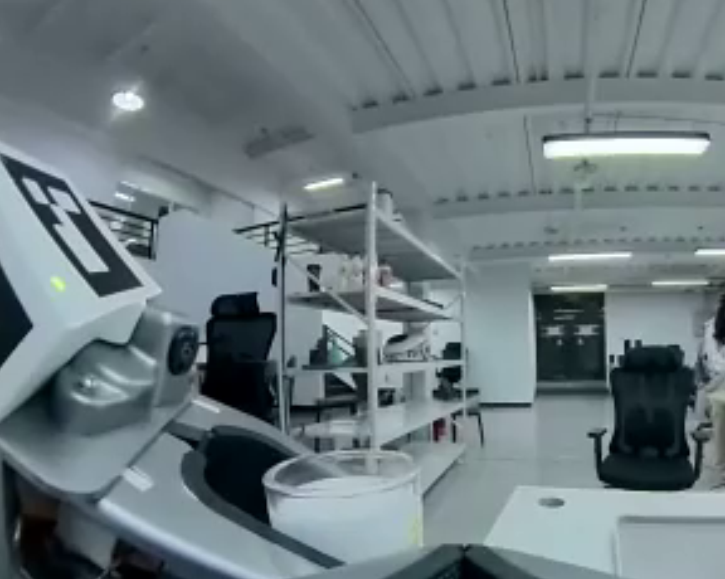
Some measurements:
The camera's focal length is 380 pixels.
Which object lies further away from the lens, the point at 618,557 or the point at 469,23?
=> It would be the point at 469,23.
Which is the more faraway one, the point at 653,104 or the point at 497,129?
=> The more distant is the point at 497,129.
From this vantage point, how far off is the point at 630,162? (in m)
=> The point at 630,162 sits about 2.36 m away.
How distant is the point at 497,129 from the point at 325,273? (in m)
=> 1.45 m or so.
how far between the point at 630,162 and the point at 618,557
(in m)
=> Estimated: 2.96 m.
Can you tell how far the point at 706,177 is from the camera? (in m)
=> 2.26 m or so.
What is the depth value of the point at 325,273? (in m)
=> Roughly 1.81 m.
